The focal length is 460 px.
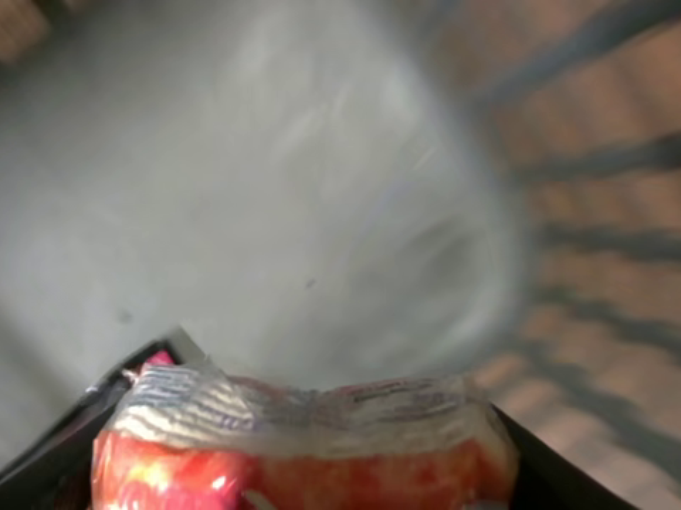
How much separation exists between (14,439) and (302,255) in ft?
0.555

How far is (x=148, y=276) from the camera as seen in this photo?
7.95 inches

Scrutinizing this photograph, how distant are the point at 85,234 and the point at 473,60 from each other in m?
0.175

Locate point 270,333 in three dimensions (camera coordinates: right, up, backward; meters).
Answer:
(-0.033, -0.036, -0.210)

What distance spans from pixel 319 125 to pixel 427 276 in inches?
3.21

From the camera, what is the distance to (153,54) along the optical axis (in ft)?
0.605

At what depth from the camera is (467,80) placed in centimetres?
18.3

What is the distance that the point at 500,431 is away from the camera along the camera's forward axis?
78 mm

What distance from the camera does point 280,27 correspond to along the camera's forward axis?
186 millimetres

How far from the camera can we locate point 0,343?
0.203 m

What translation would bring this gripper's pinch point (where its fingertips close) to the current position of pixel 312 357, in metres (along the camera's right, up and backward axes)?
(-0.005, -0.014, -0.119)

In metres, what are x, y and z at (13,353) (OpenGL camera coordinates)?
(-0.154, -0.047, -0.204)

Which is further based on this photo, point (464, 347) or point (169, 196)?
point (464, 347)

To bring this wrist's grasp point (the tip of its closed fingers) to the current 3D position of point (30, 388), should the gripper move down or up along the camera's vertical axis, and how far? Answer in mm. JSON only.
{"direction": "down", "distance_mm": 30}

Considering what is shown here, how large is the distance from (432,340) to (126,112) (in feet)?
0.551

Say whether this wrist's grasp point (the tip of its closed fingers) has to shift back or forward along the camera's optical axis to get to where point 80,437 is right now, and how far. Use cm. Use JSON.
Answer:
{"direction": "back", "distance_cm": 2.5}

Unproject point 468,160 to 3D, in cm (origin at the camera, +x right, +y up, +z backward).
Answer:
(5.4, 4.0, -20.0)

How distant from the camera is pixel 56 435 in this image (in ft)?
0.694

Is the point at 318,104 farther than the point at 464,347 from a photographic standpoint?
No

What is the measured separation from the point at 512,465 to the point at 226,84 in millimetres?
173

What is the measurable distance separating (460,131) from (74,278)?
0.598ft

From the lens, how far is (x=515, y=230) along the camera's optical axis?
0.206 m

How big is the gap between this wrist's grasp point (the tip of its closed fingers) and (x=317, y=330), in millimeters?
117

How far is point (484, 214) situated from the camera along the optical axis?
0.673 ft
